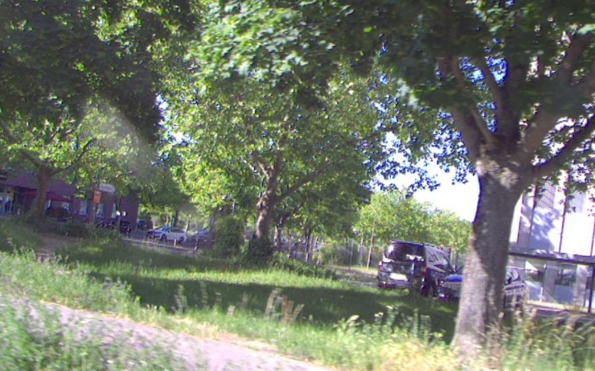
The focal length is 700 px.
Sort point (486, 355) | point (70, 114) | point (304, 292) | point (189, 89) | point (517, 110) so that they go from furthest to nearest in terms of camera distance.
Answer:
point (189, 89), point (304, 292), point (70, 114), point (486, 355), point (517, 110)

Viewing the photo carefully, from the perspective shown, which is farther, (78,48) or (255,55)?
(78,48)

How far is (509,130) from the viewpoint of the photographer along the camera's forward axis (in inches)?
329

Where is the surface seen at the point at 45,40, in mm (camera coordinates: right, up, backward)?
(-3985, 2208, -11164)

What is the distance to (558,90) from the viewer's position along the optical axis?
704cm

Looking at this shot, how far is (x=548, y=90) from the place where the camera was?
705 centimetres

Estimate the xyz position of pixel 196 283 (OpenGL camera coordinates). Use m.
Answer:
(-2.76, -2.58, -19.03)

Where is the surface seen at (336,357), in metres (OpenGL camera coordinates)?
(0.44, -1.87, -7.79)

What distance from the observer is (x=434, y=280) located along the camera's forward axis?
21.2 m

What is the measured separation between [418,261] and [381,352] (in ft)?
42.3

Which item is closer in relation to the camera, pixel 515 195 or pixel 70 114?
pixel 515 195

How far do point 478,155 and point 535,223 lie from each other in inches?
1499

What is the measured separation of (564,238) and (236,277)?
2925 centimetres

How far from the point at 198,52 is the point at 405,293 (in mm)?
12967

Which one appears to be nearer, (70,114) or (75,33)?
(75,33)

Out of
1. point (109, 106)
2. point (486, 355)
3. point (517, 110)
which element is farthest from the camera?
point (109, 106)

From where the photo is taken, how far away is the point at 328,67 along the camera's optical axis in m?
7.84

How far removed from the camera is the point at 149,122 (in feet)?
50.4

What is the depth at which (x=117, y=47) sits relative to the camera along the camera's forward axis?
45.3 feet

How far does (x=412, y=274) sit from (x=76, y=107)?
443 inches

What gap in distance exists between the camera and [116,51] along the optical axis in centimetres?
1327

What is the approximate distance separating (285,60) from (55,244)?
837 inches

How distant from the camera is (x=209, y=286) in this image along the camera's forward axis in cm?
1820
